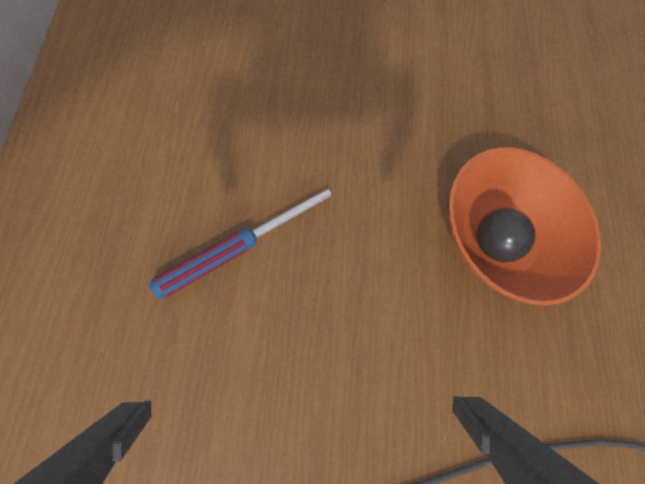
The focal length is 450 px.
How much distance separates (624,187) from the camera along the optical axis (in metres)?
0.429

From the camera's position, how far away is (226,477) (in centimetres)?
28.5

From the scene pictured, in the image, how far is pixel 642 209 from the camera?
426 millimetres

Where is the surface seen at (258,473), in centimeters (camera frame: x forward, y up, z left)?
(29.0, -14.6, 4.1)

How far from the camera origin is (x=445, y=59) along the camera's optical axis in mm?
430

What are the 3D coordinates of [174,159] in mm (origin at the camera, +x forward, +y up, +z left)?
(340, 65, 114)

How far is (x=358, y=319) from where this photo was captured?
334 mm

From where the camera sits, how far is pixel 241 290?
12.65 inches

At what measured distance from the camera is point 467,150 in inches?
15.84

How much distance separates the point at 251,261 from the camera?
32.9cm

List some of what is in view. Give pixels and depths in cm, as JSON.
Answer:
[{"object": "ball", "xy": [505, 234], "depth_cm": 33.1}, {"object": "screwdriver", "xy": [221, 251], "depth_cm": 31.1}, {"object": "bowl", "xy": [551, 214], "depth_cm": 38.3}]
